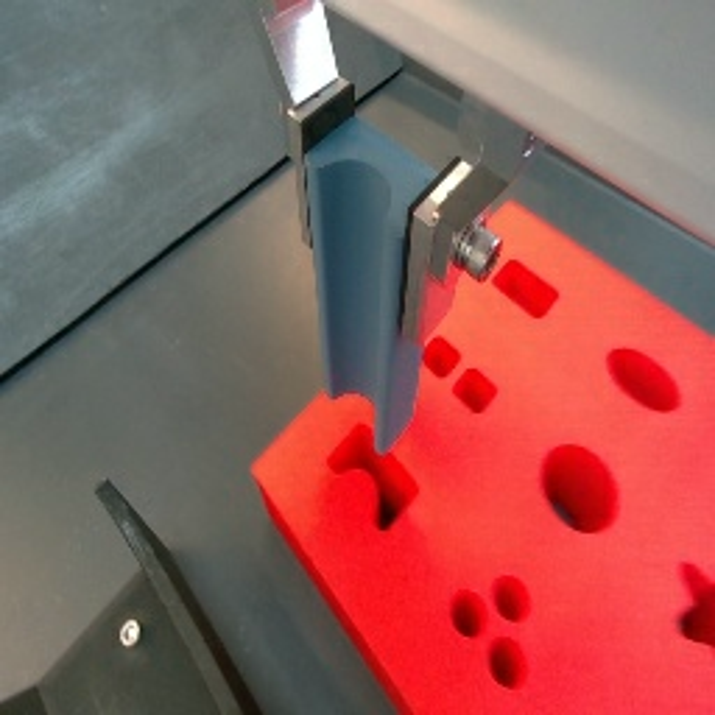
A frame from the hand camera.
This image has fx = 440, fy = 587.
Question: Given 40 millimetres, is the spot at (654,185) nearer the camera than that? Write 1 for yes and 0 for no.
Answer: 0

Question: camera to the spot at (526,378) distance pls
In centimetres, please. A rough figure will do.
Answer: 24 centimetres.

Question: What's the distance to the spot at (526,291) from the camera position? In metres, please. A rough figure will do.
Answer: 0.29 metres.

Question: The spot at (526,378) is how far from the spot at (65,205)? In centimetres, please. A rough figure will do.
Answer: 35 centimetres.

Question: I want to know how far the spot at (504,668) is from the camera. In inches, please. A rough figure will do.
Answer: 8 inches.

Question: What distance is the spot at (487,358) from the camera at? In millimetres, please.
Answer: 250 millimetres.

